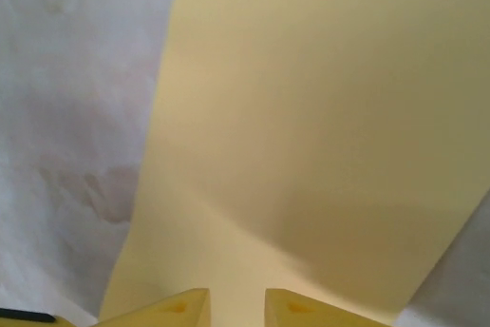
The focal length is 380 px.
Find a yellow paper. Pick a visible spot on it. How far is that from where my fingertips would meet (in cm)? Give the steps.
Where the fingertips would meet: at (239, 305), depth ≈ 9.3 cm
Yellow paper: at (348, 94), depth ≈ 9.0 cm
Ahead = object depth - fingertip depth = 9.0 - 9.3 = -0.3 cm
Right of the fingertips ≈ 2.6 cm
Down from the fingertips ≈ -5.2 cm
Straight-line distance = √(ahead² + right² + down²) = √((-0.3)² + 2.6² + (-5.2)²) = 5.8 cm
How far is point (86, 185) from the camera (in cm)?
15.9
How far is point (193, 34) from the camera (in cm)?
11.0
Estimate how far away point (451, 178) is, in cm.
8.2
